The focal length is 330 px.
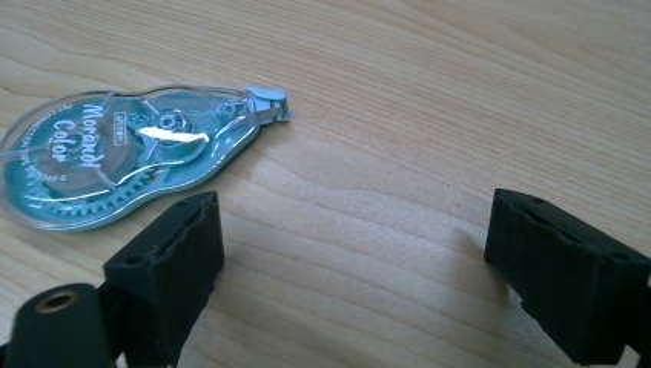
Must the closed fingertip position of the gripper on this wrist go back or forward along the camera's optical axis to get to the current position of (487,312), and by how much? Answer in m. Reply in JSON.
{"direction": "back", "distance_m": 0.017}

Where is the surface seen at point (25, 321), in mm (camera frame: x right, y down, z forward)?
(-46, 21, 51)

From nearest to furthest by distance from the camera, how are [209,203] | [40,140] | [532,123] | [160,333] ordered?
[160,333]
[209,203]
[40,140]
[532,123]

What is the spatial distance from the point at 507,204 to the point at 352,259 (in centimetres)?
4.6

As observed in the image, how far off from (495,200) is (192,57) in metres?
0.132

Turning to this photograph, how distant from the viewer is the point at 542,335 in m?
0.092

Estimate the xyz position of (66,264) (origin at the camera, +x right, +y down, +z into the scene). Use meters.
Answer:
(-0.080, 0.025, 0.102)

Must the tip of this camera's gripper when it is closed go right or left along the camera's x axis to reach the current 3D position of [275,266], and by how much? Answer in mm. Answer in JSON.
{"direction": "left", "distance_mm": 24}

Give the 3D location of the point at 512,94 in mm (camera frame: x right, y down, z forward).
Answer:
(76, -36, 134)

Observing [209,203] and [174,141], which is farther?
[174,141]

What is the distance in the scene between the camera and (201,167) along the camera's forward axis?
0.113 meters

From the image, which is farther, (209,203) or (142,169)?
(142,169)

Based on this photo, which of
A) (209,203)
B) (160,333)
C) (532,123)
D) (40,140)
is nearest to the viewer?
(160,333)

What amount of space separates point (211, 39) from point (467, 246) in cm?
13.7

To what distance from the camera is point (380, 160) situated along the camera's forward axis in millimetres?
120

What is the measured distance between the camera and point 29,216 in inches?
3.93

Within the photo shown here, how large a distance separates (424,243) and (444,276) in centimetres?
1.2

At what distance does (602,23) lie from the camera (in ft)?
0.509

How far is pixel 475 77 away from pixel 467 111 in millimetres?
20

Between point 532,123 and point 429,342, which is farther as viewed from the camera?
point 532,123

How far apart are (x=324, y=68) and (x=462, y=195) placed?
7.7 cm

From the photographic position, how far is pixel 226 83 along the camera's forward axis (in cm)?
13.8

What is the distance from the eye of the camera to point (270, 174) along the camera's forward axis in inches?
4.61

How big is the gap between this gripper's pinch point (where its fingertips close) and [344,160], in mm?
17

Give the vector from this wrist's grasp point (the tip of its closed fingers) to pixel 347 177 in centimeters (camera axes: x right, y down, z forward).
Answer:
(-0.1, -0.9, 0.4)

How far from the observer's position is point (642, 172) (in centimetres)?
11.7

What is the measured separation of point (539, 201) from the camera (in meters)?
0.079
